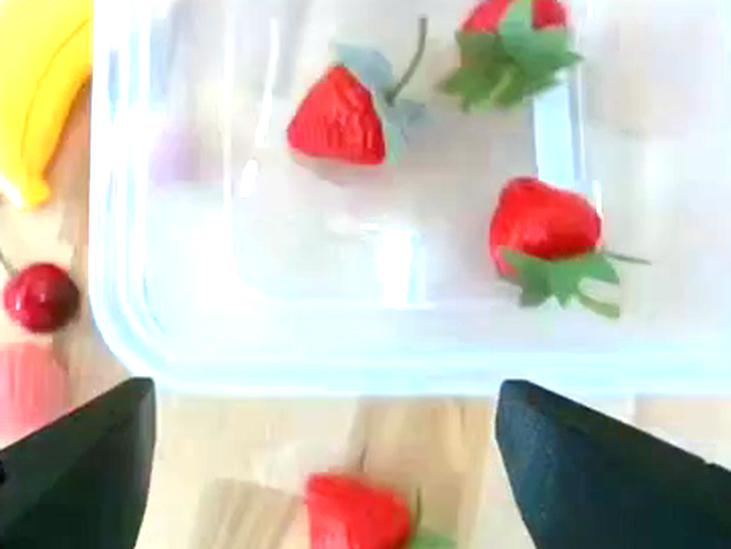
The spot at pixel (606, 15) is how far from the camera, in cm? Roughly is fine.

24

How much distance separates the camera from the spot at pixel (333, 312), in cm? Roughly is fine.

22

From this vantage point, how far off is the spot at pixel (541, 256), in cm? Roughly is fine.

20

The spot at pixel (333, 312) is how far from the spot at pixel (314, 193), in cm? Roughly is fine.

4

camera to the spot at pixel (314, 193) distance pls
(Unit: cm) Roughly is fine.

22

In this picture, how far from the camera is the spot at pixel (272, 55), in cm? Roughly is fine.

22

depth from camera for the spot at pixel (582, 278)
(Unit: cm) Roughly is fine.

21

